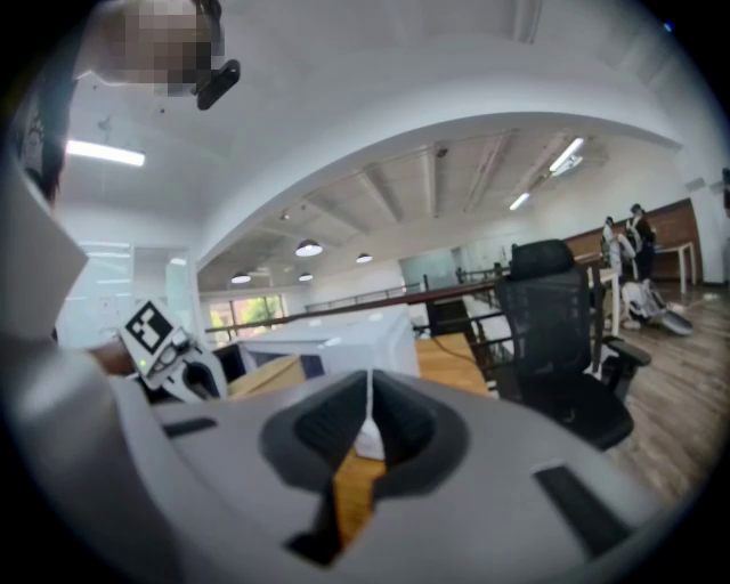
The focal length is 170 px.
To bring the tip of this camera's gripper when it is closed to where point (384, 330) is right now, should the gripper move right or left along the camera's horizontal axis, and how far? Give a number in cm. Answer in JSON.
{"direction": "right", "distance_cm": 3.2}

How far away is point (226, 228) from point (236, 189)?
0.525 m

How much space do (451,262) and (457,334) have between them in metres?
4.649

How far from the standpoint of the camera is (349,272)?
5.647m

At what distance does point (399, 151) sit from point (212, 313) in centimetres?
597.5

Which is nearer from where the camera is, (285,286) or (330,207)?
(330,207)

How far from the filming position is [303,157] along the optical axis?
4.269 feet

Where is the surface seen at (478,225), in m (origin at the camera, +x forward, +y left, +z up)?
(4.593, -3.333, 1.908)

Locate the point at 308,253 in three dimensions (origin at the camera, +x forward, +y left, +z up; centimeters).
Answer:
(357.6, 131.8, 73.4)

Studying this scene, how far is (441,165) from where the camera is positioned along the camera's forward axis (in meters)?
3.264

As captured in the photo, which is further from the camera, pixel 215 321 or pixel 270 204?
pixel 215 321

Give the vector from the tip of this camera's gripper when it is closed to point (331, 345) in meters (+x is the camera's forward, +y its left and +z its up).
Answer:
(0.138, 0.049, -0.032)

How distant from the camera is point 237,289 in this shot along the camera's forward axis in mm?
4557

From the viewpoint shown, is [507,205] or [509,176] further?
[507,205]

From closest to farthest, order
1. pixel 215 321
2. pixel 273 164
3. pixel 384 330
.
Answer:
pixel 384 330, pixel 273 164, pixel 215 321

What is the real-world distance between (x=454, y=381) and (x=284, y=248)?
5.720 m

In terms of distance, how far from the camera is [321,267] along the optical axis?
19.481 ft

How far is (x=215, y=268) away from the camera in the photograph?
4070 mm

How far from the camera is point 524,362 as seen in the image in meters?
0.656

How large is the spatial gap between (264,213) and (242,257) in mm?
4146

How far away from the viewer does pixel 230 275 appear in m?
4.420

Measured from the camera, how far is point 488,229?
4.494 meters

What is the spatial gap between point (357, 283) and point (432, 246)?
2.625 m

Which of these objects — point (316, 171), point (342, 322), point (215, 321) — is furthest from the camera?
point (215, 321)

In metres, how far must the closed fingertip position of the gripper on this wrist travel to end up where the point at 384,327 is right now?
0.181

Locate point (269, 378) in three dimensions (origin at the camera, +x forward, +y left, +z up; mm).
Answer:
(239, 162, -148)

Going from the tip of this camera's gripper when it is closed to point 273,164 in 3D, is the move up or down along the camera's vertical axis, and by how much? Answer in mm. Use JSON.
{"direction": "up", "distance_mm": 1359}
